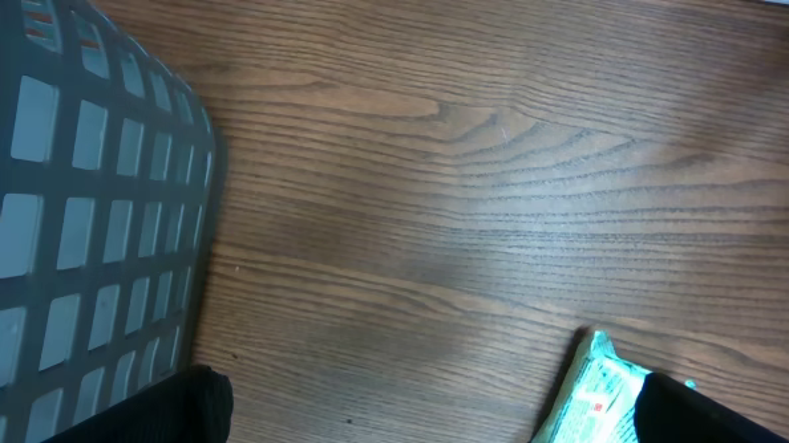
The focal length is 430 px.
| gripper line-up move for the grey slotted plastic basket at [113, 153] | 12 centimeters to the left, 3 centimeters up |
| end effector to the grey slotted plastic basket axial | 9 centimeters |
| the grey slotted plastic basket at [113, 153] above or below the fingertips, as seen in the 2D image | above |
